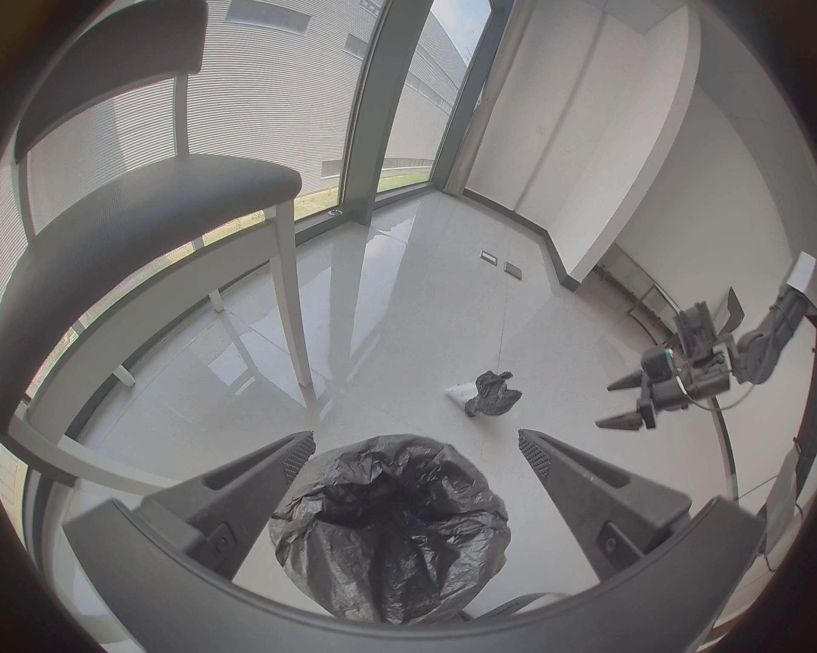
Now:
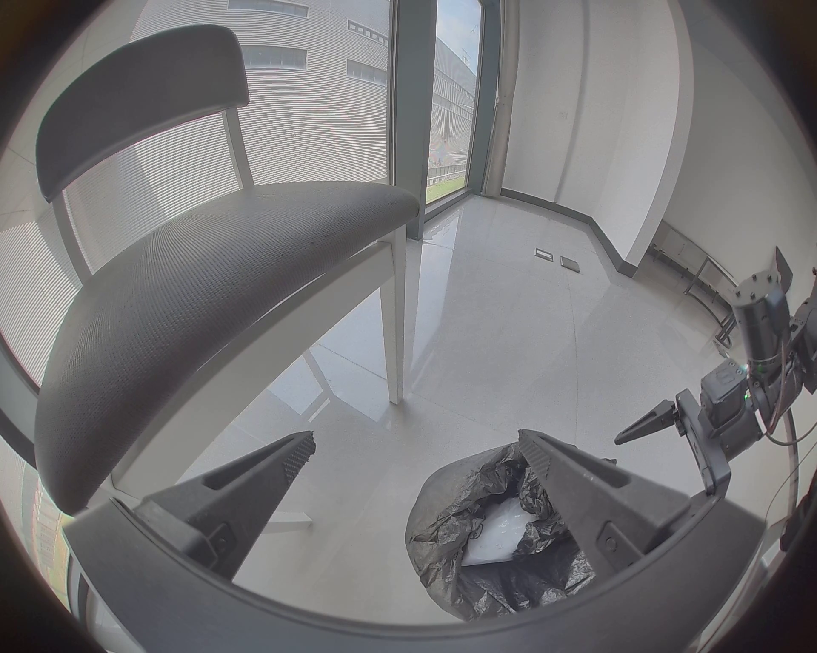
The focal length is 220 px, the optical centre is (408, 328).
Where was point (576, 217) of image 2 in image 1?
[532, 228]
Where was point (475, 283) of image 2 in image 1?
[412, 276]
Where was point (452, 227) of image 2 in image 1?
[408, 219]
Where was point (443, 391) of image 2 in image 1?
[354, 378]
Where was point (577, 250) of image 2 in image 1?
[525, 258]
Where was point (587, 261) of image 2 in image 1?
[532, 271]
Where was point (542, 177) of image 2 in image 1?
[506, 184]
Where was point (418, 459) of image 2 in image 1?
[320, 444]
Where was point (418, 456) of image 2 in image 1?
[320, 441]
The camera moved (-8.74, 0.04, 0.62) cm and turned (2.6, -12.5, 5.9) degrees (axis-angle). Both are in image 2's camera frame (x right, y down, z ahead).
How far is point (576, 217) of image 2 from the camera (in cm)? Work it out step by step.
Same point in image 1: (532, 228)
Lens distortion: too large to triangulate
Depth by eye ≈ 189.5 cm
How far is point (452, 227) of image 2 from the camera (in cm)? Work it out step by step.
Same point in image 1: (408, 219)
Lens distortion: small
With the camera's turn undone = (408, 219) rotated by (-2.6, 12.5, -5.9) degrees = (445, 227)
Shift in x = 445 − 452 = -7 px, too small to triangulate
Depth by eye ≈ 129.5 cm
